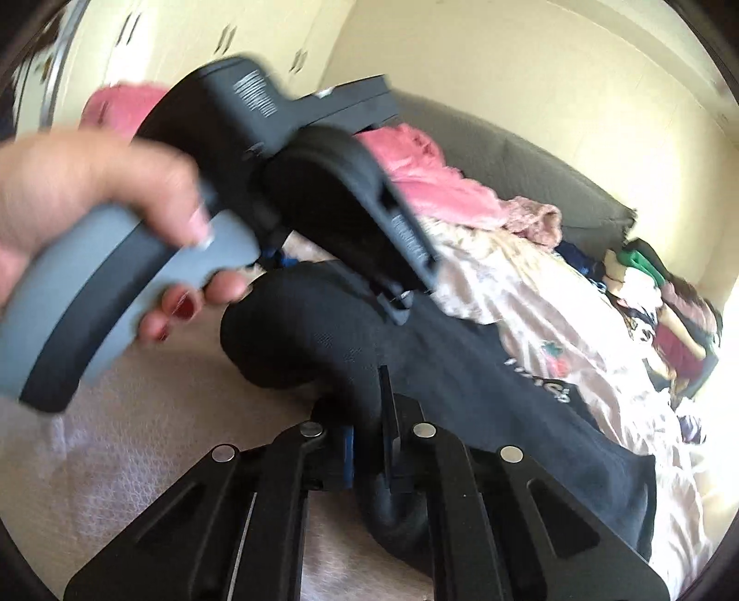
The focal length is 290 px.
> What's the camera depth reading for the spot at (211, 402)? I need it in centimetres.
Approx. 13.0 centimetres.
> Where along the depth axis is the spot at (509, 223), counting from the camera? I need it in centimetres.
Approx. 126.8 centimetres.
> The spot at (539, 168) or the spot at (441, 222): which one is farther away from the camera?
The spot at (539, 168).
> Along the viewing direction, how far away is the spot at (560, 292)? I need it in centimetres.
Approx. 71.9 centimetres.
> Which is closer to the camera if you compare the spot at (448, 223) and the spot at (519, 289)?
The spot at (519, 289).
